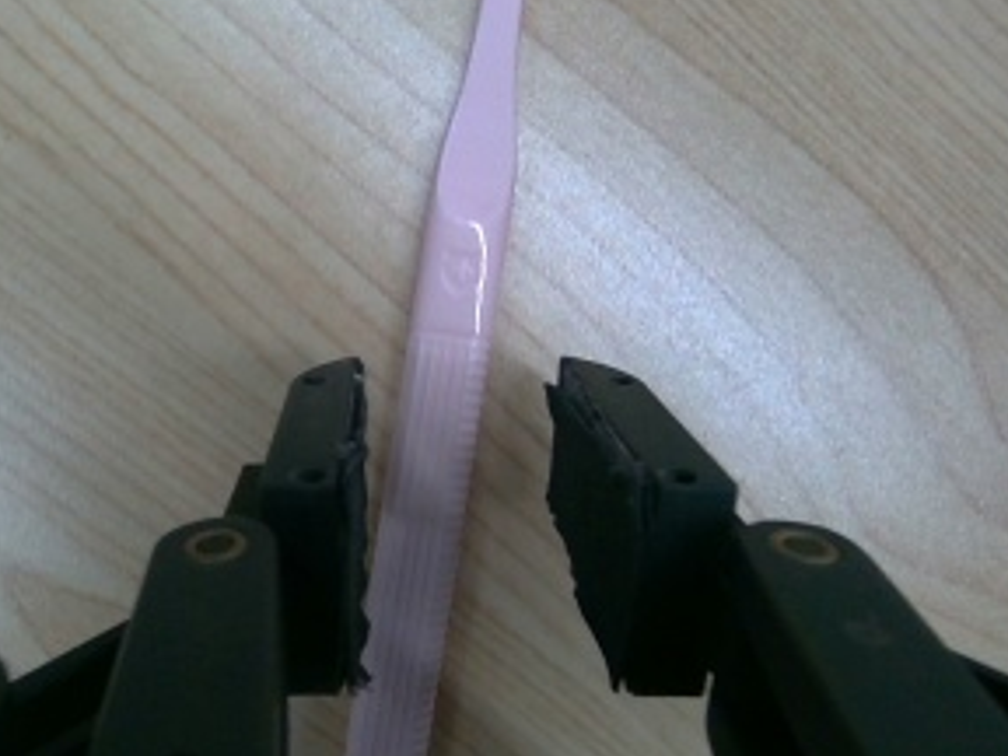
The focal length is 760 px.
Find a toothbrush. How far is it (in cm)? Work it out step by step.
Location: (418, 547)
Edge pixels: (402, 372), (482, 385)
Size in pixels = sqrt((482 - 402)^2 + (385 - 372)^2) = 81 px
Real size ≈ 1.3 cm
Distance from the camera = focal length * real size / size in pixels = 760 * 1.3 / 81 = 12.2 cm
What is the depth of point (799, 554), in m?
0.069
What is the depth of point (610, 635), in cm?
7.9
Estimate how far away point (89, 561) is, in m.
0.125
